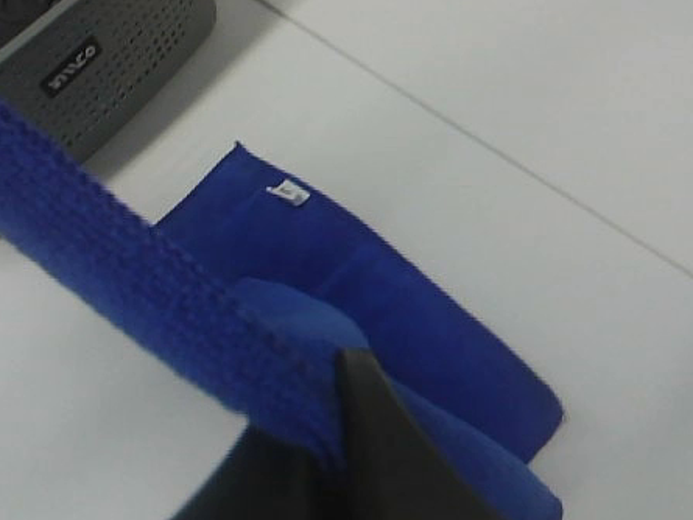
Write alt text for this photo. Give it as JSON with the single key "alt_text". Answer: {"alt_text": "A blue cloth with a small white tag on a white surface, with dark gripper jaws in front and a grey perforated basket in the corner."}
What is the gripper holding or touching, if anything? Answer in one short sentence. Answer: The gripper appears to be holding part of a blue cloth.
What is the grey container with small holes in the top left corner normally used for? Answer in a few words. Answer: Storing and carrying things
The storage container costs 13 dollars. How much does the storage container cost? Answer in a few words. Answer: 13 dollars
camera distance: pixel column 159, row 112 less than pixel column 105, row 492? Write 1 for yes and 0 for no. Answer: 0
